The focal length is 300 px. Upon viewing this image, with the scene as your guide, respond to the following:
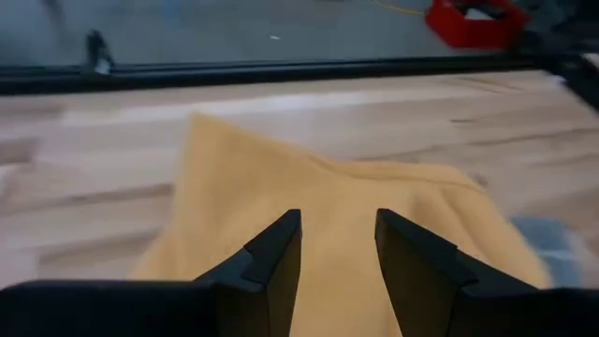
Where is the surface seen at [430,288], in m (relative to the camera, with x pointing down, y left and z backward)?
(0.025, -0.028, -0.065)

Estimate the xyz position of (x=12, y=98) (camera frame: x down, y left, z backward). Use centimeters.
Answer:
(-7.8, 31.1, -32.1)

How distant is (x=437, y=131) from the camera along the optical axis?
43.8cm

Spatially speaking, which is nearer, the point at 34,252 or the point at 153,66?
the point at 34,252

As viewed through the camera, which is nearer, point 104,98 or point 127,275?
point 127,275

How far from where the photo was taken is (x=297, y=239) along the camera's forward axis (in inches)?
3.59

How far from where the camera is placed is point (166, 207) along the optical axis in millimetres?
278

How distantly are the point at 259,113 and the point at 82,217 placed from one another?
217 mm

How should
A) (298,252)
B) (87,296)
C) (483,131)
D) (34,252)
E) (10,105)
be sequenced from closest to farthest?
(87,296) < (298,252) < (34,252) < (10,105) < (483,131)

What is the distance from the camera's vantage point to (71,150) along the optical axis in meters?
0.296

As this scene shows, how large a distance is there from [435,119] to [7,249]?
1.653 feet

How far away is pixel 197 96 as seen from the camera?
38.1 cm

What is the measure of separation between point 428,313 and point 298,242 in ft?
0.135

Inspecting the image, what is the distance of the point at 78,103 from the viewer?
33.5 centimetres

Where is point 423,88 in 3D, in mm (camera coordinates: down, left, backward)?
(-140, -204, -507)

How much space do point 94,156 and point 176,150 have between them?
76 millimetres

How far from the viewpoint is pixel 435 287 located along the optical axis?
0.207 ft

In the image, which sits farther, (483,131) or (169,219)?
(483,131)

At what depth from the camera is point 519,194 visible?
38.7cm

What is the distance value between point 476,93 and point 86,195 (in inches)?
23.26

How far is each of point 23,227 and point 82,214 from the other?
0.040 meters

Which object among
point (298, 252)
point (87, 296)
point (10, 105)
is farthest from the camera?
point (10, 105)

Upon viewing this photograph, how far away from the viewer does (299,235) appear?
0.095 m
